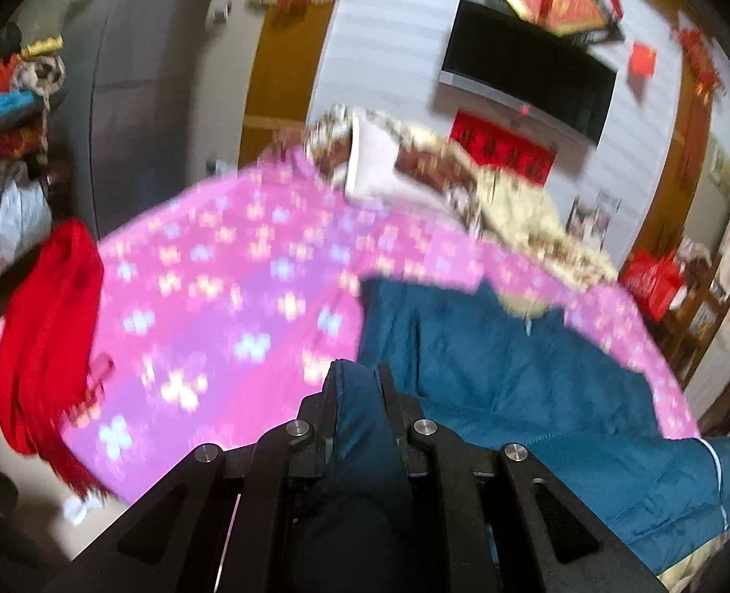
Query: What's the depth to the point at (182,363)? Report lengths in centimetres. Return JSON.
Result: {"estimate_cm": 26.7}
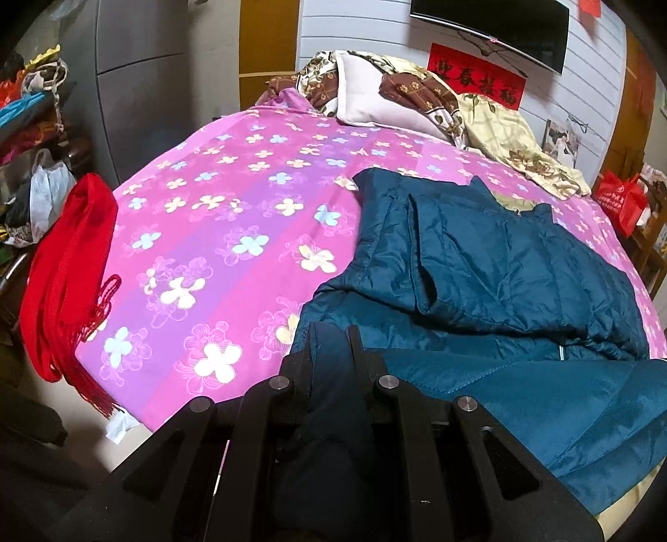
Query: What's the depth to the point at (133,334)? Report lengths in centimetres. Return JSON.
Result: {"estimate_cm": 18.9}
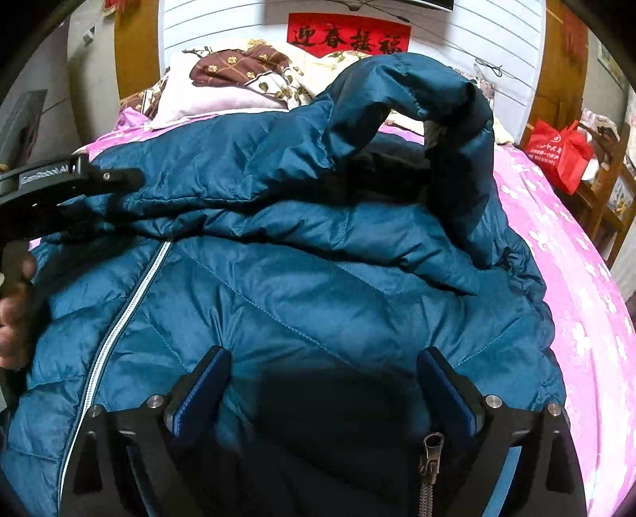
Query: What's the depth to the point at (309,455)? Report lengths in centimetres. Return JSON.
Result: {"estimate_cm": 7.8}
